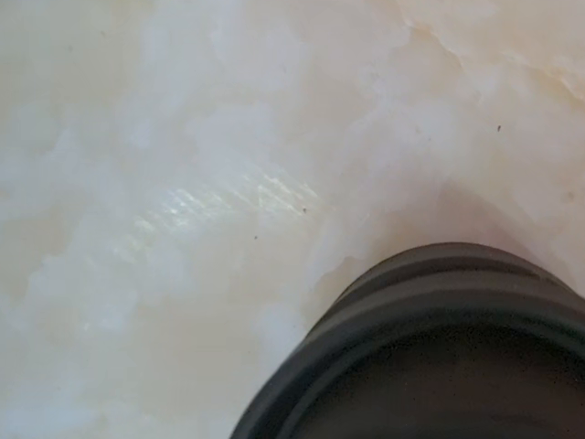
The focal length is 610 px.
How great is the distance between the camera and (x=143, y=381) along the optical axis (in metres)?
0.188

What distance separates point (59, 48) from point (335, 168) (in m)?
0.078

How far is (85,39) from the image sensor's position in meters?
0.186

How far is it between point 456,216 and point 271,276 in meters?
0.055

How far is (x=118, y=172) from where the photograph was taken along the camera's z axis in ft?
0.611

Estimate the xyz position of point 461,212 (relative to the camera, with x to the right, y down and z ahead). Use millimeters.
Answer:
(50, -2, 175)

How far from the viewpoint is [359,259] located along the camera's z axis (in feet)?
0.587

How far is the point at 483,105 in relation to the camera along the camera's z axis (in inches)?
6.81

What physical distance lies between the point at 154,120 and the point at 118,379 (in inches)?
2.63

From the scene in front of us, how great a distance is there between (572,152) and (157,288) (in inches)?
4.90

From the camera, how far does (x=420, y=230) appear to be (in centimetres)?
17.7

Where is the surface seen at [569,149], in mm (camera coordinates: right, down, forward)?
(83, -20, 170)

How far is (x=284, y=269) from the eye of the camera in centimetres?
18.2

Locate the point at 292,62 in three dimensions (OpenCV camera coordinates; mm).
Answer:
(2, -42, 179)

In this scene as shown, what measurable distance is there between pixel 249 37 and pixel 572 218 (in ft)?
0.347

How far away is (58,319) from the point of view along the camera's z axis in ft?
0.622

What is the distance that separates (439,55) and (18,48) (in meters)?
0.112

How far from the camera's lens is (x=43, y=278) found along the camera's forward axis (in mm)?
190
